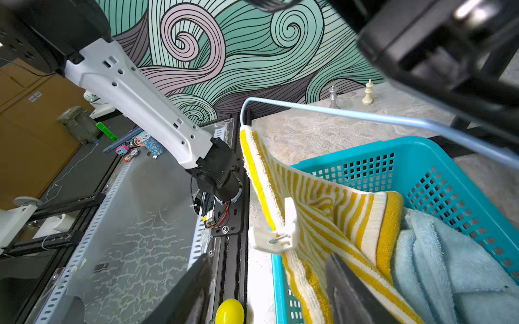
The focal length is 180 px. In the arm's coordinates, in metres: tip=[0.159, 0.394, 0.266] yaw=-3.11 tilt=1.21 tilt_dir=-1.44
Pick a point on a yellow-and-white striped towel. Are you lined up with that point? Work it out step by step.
Yellow-and-white striped towel: at (348, 220)
Where the gripper would land if it went straight down: (306, 312)
Gap right in the picture ≈ 0.082 m
Gap up in the picture ≈ 0.095 m
Picture right, in the arm's axes = (cos(yaw), sin(yaw)) = (cos(-3.11), sin(-3.11)) = (-1.000, -0.032)
Picture up, in the arm's axes = (-sin(yaw), cos(yaw)) = (0.032, -1.000)
Move = gap right × picture right + gap up × picture up = 0.082 × (-1.000, -0.032) + 0.095 × (0.032, -1.000) = (-0.079, -0.098) m
Goal = tip + move = (0.159, 0.394) + (-0.079, -0.098) = (0.080, 0.296) m
Length of the move = √((-0.079)² + (-0.098)²) = 0.126 m
Lined up (within 0.02 m)? 0.126 ≥ 0.02, so no
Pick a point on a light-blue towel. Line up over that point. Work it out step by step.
Light-blue towel: at (455, 285)
Where the gripper would land if it went straight down: (306, 312)
Gap right in the picture ≈ 0.159 m
Gap up in the picture ≈ 0.012 m
Picture right, in the arm's axes = (cos(yaw), sin(yaw)) = (cos(-3.11), sin(-3.11)) = (-1.000, -0.032)
Picture up, in the arm's axes = (-sin(yaw), cos(yaw)) = (0.032, -1.000)
Move = gap right × picture right + gap up × picture up = 0.159 × (-1.000, -0.032) + 0.012 × (0.032, -1.000) = (-0.159, -0.017) m
Goal = tip + move = (0.159, 0.394) + (-0.159, -0.017) = (0.000, 0.377) m
Length of the move = √((-0.159)² + (-0.017)²) = 0.160 m
Lined up to begin with (within 0.02 m)? 0.160 ≥ 0.02, so no
